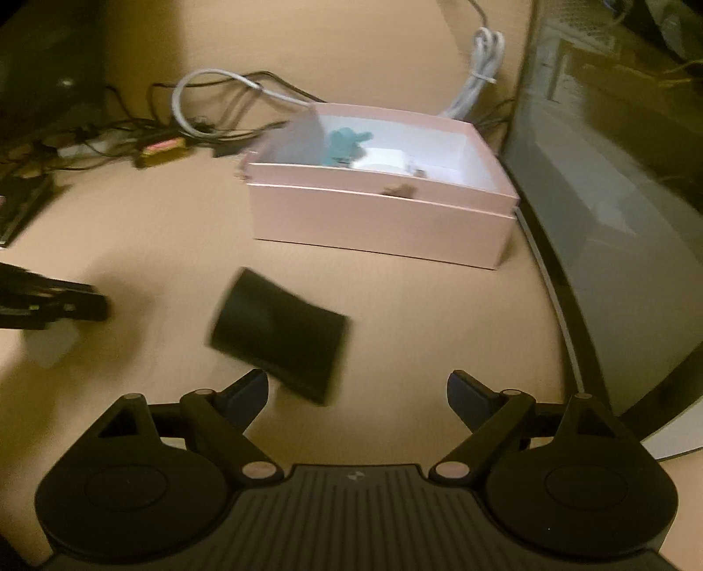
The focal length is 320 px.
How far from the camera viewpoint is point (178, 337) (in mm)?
188

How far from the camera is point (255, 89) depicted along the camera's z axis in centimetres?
40.0

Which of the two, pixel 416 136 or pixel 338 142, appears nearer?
pixel 338 142

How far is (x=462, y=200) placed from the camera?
0.213 m

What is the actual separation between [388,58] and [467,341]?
14.78 inches

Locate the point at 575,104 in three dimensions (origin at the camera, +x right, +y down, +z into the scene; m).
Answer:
(0.186, -0.160, 0.194)

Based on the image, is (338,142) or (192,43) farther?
(192,43)

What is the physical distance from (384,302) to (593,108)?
0.227m

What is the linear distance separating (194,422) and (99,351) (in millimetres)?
168

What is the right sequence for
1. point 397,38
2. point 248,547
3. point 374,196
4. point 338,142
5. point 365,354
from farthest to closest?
point 397,38
point 338,142
point 374,196
point 365,354
point 248,547

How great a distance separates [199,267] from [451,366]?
0.195m

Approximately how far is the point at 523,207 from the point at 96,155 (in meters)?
0.662

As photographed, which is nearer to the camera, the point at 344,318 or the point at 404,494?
the point at 404,494

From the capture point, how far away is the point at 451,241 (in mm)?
237

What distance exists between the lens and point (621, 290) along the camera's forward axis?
13.7cm

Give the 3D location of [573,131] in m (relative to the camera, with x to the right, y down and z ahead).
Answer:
(0.176, -0.131, 0.196)

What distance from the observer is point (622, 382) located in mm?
121

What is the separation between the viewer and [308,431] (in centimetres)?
15.6

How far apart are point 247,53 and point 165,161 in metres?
0.195

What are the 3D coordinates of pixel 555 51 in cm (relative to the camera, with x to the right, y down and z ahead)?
(22.4, -27.1, 23.6)

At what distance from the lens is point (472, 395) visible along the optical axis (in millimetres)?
103

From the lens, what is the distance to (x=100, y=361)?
16.7 centimetres

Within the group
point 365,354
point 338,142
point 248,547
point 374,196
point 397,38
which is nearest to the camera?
point 248,547
